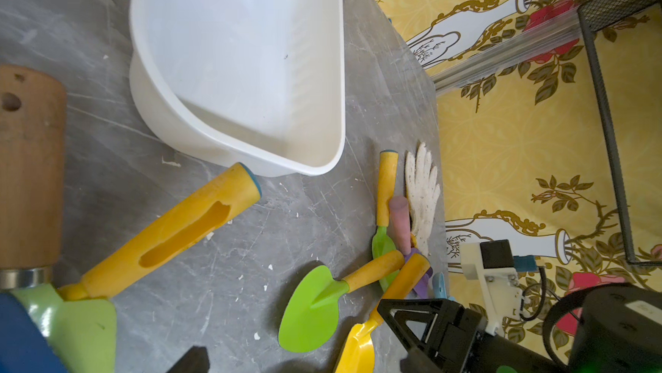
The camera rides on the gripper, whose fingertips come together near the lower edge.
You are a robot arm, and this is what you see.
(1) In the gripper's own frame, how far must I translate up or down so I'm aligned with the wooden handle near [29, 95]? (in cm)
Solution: Up: 8.3 cm
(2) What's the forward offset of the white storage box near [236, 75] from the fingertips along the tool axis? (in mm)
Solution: 198 mm
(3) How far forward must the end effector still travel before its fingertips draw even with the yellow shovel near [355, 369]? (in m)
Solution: 0.130 m
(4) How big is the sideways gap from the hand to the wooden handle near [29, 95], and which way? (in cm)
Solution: Left: 11.6 cm
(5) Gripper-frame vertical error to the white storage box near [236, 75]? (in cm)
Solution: Up: 9.2 cm
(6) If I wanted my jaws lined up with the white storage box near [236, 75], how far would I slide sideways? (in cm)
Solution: Left: 5.7 cm
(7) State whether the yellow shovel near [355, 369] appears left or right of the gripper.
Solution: Right
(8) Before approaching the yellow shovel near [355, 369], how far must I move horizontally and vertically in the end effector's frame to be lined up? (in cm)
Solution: Right: 6.7 cm and down: 19.8 cm
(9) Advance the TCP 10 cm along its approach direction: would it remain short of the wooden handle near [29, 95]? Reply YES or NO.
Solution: NO
